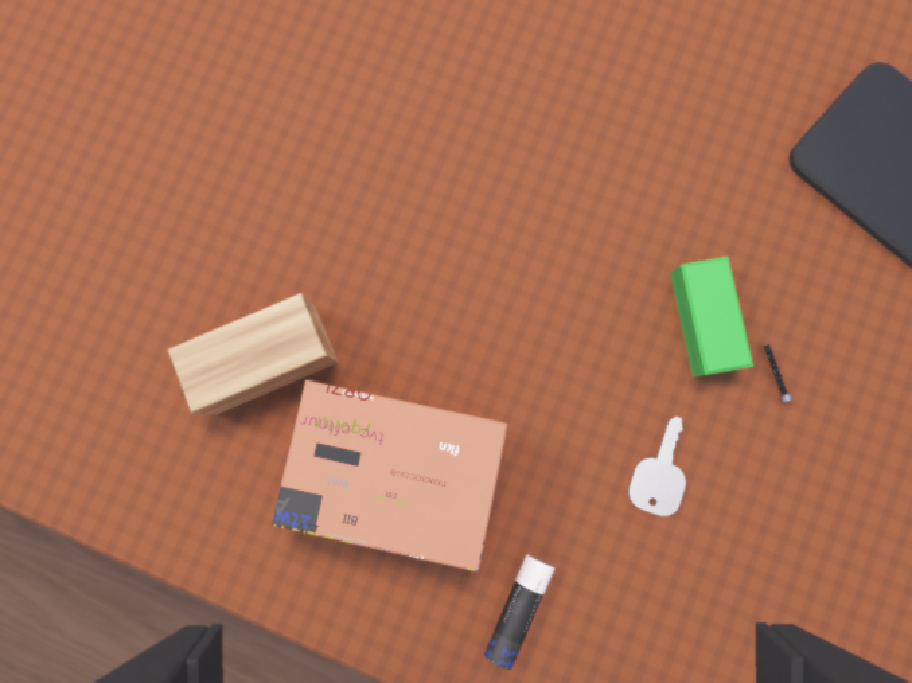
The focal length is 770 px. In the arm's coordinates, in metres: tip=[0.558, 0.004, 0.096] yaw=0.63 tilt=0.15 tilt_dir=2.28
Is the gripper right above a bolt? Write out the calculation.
Bolt: at (778, 375)
Spot straight below the gripper: (465, 536)
Error right in the image ~ 0.154 m
Error up in the image ~ 0.070 m
Image right, in the arm's axes = (cos(yaw), sin(yaw)) = (cos(0.63), sin(0.63)) = (0.808, 0.589)
Image up, in the arm's axes = (-sin(yaw), cos(yaw)) = (-0.589, 0.808)
Move = error right * image right + error up * image up = 0.154 * (0.808, 0.589) + 0.070 * (-0.589, 0.808) = (0.083, 0.147) m
Target = tip + move = (0.558, 0.004) + (0.083, 0.147) = (0.641, 0.151) m
Distance to move = sqrt(0.083**2 + 0.147**2) = 0.169 m
Lined up (within 0.02 m)? 0.169 >= 0.02, so no
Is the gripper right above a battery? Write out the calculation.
Battery: at (518, 612)
Spot straight below the gripper: (465, 536)
Error right in the image ~ 0.025 m
Error up in the image ~ -0.039 m
Image right, in the arm's axes = (cos(yaw), sin(yaw)) = (cos(0.63), sin(0.63)) = (0.808, 0.589)
Image up, in the arm's axes = (-sin(yaw), cos(yaw)) = (-0.589, 0.808)
Move = error right * image right + error up * image up = 0.025 * (0.808, 0.589) + (-0.039) * (-0.589, 0.808) = (0.043, -0.017) m
Target = tip + move = (0.558, 0.004) + (0.043, -0.017) = (0.601, -0.013) m
Distance to move = sqrt(0.043**2 + (-0.017)**2) = 0.046 m
Lined up (within 0.02 m)? 0.046 >= 0.02, so no
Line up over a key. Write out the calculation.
Key: at (659, 476)
Spot straight below the gripper: (465, 536)
Error right in the image ~ 0.095 m
Error up in the image ~ 0.021 m
Image right, in the arm's axes = (cos(yaw), sin(yaw)) = (cos(0.63), sin(0.63)) = (0.808, 0.589)
Image up, in the arm's axes = (-sin(yaw), cos(yaw)) = (-0.589, 0.808)
Move = error right * image right + error up * image up = 0.095 * (0.808, 0.589) + 0.021 * (-0.589, 0.808) = (0.064, 0.073) m
Target = tip + move = (0.558, 0.004) + (0.064, 0.073) = (0.622, 0.077) m
Distance to move = sqrt(0.064**2 + 0.073**2) = 0.097 m
Lined up to begin with (within 0.02 m)? 0.097 >= 0.02, so no
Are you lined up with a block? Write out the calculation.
Block: at (252, 355)
Spot straight below the gripper: (465, 536)
Error right in the image ~ -0.095 m
Error up in the image ~ 0.077 m
Image right, in the arm's axes = (cos(yaw), sin(yaw)) = (cos(0.63), sin(0.63)) = (0.808, 0.589)
Image up, in the arm's axes = (-sin(yaw), cos(yaw)) = (-0.589, 0.808)
Move = error right * image right + error up * image up = -0.095 * (0.808, 0.589) + 0.077 * (-0.589, 0.808) = (-0.122, 0.006) m
Target = tip + move = (0.558, 0.004) + (-0.122, 0.006) = (0.436, 0.010) m
Distance to move = sqrt((-0.122)**2 + 0.006**2) = 0.122 m
Lined up (within 0.02 m)? 0.122 >= 0.02, so no
